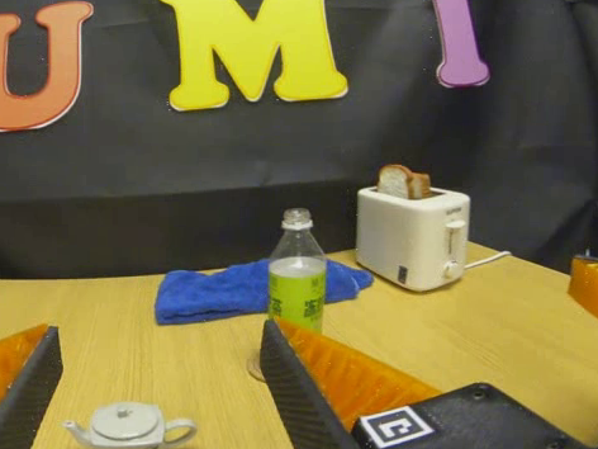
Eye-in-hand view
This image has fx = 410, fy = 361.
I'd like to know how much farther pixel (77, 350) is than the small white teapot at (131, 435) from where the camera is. 203 mm.
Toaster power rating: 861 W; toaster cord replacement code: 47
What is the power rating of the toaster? The toaster's power rating is 861 W.
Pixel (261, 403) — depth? Maybe 374 mm.
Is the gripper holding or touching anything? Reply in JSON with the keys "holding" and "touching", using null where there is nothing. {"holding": null, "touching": null}
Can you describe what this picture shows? A wooden table holds a small teapot, a bottle with a green label, a blue cloth and a white toaster with bread in it, with colourful letters on a dark backdrop behind and parts of a black and orange gripper in front.
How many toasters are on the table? There is one toaster on the table.
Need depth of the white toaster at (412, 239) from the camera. Roughly 604 mm from the viewpoint.
